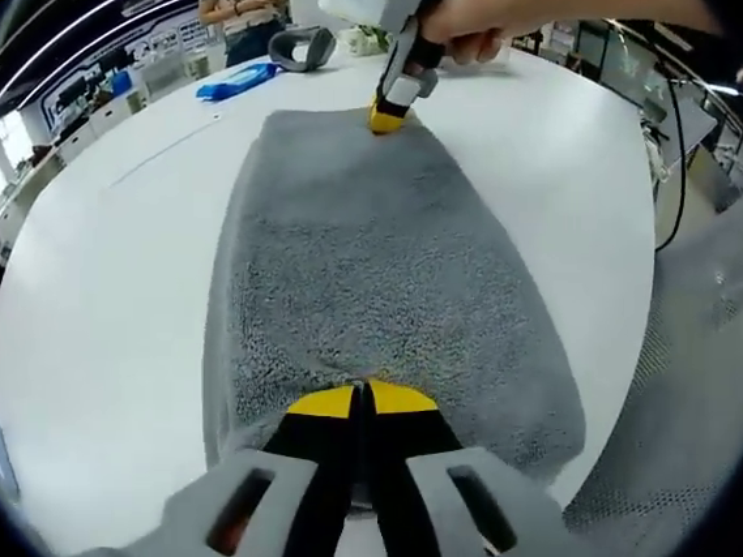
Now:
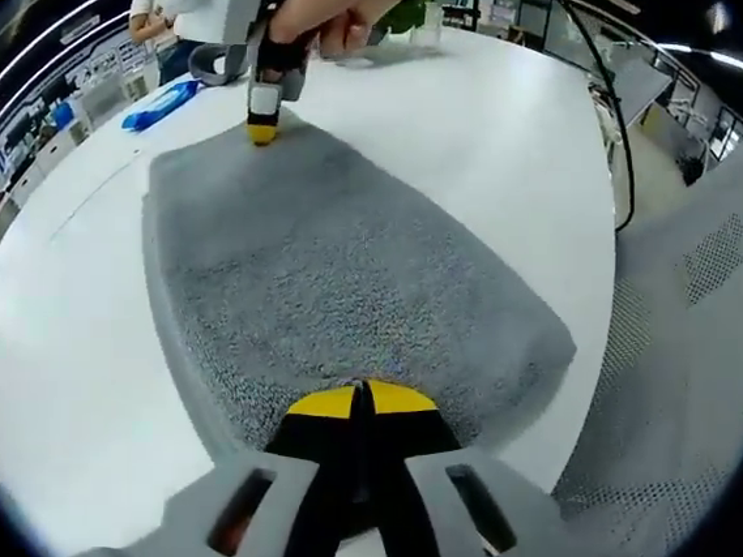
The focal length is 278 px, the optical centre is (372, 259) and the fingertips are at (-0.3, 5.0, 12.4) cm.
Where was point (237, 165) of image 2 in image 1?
[344, 145]
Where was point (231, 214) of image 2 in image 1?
[323, 187]
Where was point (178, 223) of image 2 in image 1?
[272, 178]
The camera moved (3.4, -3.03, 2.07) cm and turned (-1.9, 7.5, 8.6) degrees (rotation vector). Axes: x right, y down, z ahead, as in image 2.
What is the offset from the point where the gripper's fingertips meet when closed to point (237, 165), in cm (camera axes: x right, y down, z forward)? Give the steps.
Same point in image 1: (344, 145)
Lens distortion: too large to triangulate
Depth by eye: about 20.9 cm
Right of the camera: about -11.7 cm
Down from the camera: about -8.1 cm
From the fingertips = (right, down, depth) - fingertips = (-11.7, -8.1, 20.9) - (-0.3, 5.0, 12.4) = (-11.4, -13.1, 8.5) cm
Between the fingers? no
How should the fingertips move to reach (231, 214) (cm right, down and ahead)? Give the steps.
Same point in image 1: (323, 187)
Lens distortion: too large to triangulate
Depth by eye: about 17.3 cm
Right of the camera: about -9.7 cm
Down from the camera: about -3.1 cm
From the fingertips = (right, down, depth) - fingertips = (-9.7, -3.1, 17.3) - (-0.3, 5.0, 12.4) = (-9.4, -8.1, 4.9) cm
Between the fingers? no
